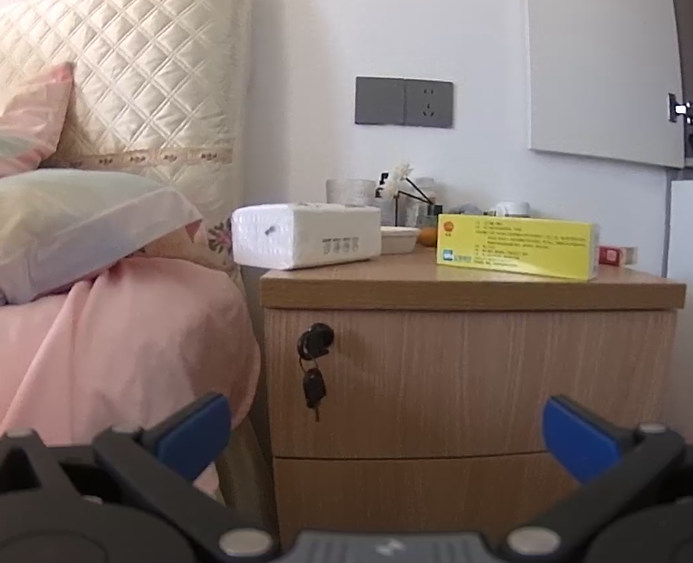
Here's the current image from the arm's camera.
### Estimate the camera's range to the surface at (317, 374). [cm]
That's 40.6 centimeters.

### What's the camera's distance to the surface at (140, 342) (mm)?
The camera is 366 millimeters from the surface at (140, 342).

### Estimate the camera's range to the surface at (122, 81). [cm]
Its depth is about 67.3 centimeters.

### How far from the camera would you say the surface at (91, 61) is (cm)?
Around 66.8 centimeters.

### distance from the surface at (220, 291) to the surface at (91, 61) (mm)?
Estimated: 459 millimeters.

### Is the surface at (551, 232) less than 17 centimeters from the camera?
No.

